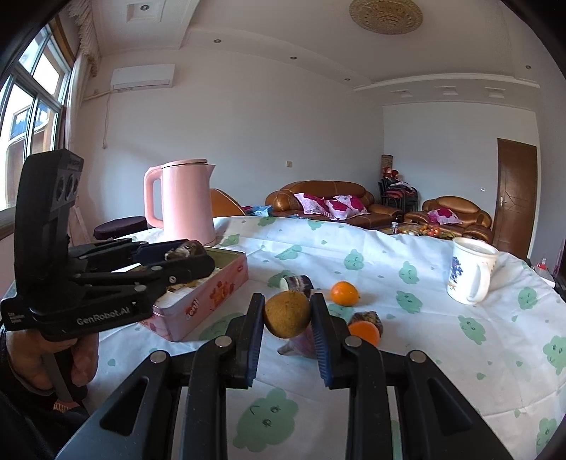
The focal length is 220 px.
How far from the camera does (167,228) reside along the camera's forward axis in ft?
1.64

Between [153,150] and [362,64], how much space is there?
10.884 feet

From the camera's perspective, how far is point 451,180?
9.988 ft

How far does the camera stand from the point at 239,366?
0.226 feet

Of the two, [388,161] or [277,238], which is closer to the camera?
[277,238]

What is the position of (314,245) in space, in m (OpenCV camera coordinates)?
(0.067, 0.005, 0.503)

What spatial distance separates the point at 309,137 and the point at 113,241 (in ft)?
11.28

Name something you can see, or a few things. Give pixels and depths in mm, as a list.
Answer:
- round tan fruit (287,314): 103 mm
- pink tin box (208,294): 273 mm

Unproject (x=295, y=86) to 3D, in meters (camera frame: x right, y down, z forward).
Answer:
(0.154, -2.460, 2.751)

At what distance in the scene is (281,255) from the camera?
496mm

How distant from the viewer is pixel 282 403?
15.0 centimetres

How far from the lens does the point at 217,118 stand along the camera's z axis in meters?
2.32

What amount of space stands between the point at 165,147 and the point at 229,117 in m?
0.91

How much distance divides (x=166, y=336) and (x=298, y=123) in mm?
3384

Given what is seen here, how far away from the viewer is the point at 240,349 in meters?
0.07

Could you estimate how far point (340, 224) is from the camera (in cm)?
51.2

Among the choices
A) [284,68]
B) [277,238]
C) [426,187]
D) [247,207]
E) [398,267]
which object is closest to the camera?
[398,267]

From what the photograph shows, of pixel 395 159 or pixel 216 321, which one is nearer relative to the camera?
pixel 216 321
